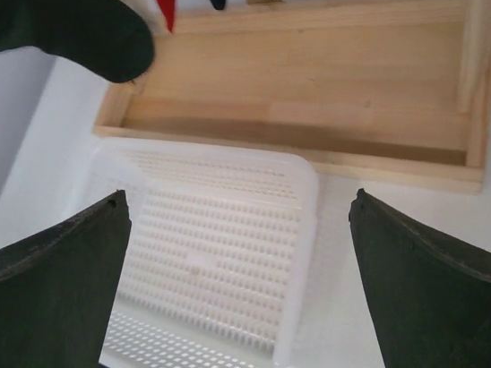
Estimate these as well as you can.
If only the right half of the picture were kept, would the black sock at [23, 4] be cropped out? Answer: Yes
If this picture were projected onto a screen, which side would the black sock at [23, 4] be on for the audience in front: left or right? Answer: Left
